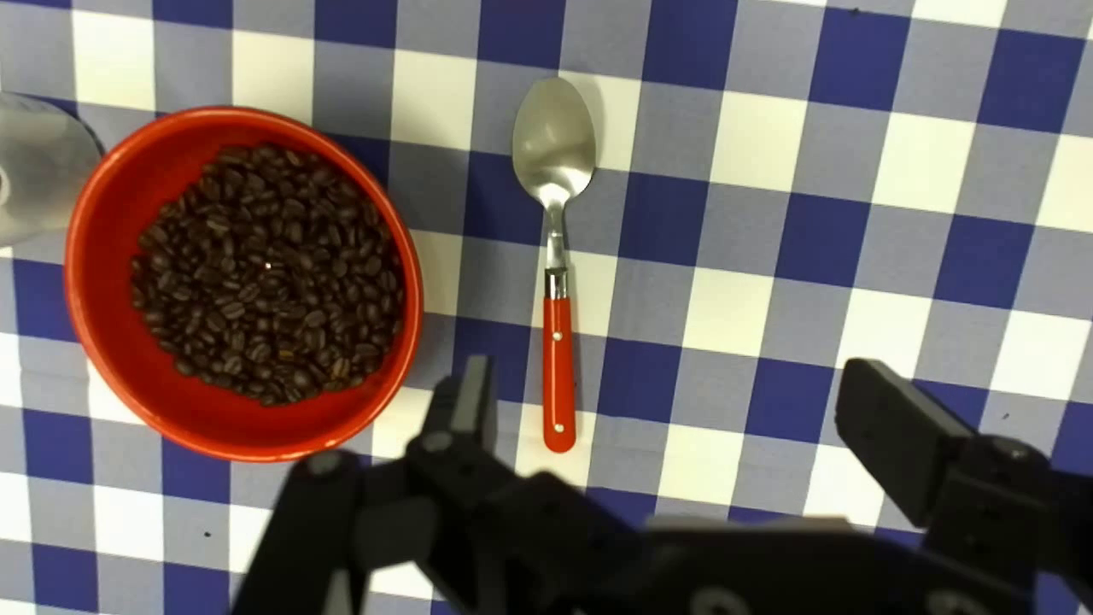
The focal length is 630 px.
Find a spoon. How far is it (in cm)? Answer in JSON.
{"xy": [552, 133], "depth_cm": 29.7}
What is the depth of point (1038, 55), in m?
0.290
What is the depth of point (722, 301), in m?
0.322
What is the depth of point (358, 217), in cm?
30.7
